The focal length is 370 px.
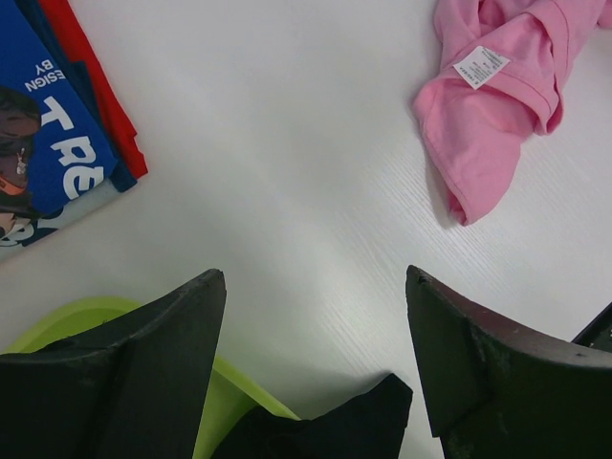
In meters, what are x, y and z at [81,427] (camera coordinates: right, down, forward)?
(-0.039, 0.034, 0.063)

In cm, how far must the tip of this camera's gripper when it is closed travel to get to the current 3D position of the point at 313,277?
20.9

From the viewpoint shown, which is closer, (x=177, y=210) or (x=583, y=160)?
(x=177, y=210)

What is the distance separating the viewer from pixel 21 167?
0.898 feet

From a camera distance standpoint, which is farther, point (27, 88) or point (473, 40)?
point (473, 40)

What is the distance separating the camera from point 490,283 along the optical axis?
0.372 meters

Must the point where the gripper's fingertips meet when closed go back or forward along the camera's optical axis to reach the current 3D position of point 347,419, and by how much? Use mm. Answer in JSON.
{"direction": "forward", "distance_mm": 132}

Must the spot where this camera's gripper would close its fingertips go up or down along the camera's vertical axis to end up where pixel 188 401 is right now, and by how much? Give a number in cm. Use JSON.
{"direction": "down", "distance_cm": 3.1}

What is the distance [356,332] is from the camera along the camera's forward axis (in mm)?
357

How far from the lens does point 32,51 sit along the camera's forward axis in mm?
290

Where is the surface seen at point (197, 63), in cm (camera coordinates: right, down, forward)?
(-11.0, -16.2, 36.1)

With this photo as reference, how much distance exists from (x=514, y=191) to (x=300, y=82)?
244 mm

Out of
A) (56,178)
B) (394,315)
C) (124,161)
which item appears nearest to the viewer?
(56,178)

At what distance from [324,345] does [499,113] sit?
0.898 ft

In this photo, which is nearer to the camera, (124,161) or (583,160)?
(124,161)

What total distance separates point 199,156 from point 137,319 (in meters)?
0.286

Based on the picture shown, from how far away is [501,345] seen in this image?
7.4 centimetres

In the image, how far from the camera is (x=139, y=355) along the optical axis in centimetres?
7.8

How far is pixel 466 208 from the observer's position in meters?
0.352

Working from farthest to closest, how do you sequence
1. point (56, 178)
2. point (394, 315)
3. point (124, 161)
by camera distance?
point (394, 315) > point (124, 161) > point (56, 178)

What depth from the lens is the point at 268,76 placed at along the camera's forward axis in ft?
1.202

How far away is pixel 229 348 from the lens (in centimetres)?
34.5

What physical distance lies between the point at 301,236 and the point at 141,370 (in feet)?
0.924

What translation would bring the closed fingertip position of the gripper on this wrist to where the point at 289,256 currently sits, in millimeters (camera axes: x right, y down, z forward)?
(-22, 6, 207)

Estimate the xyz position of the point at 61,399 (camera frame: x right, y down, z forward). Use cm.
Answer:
(-3.7, 2.5, 5.5)

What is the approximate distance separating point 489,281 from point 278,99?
0.276 m
